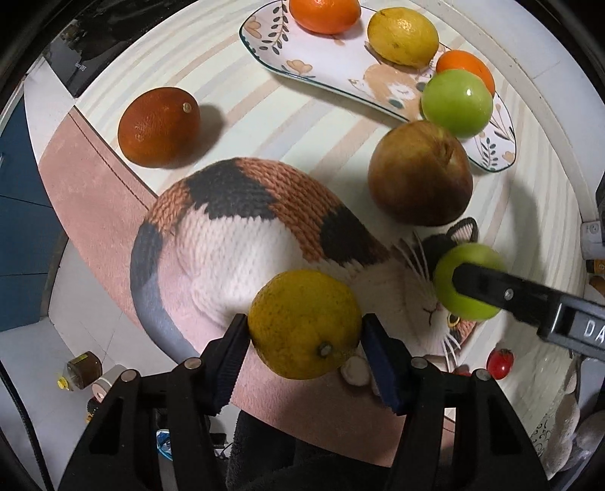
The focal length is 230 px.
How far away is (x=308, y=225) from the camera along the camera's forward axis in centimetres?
14.6

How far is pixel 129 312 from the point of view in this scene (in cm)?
13.3

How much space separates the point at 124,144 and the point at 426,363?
183 mm

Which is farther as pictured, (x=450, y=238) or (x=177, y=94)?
(x=450, y=238)

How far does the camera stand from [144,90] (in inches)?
5.18

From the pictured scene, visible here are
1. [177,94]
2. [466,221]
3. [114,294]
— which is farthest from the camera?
[466,221]

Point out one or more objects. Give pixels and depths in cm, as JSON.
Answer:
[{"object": "dark orange", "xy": [159, 127], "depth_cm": 9.3}, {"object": "yellow-green citrus", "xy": [305, 324], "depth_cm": 9.1}, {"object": "cat-shaped mat", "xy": [242, 242], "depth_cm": 14.1}]

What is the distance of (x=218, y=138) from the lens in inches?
5.51

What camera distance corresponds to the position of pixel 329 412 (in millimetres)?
147

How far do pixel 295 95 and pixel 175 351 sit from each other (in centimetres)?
20.7

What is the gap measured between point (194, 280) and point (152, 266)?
0.034 metres

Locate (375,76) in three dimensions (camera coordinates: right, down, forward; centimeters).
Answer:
(6.0, -15.1, 14.4)

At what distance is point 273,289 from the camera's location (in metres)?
0.104

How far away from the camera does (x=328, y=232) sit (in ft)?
0.482

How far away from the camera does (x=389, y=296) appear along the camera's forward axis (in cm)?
15.1

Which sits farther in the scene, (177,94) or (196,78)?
(196,78)

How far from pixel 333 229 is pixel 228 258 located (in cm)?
6.9

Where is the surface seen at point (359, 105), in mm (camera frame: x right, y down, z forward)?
(43, -119, 150)
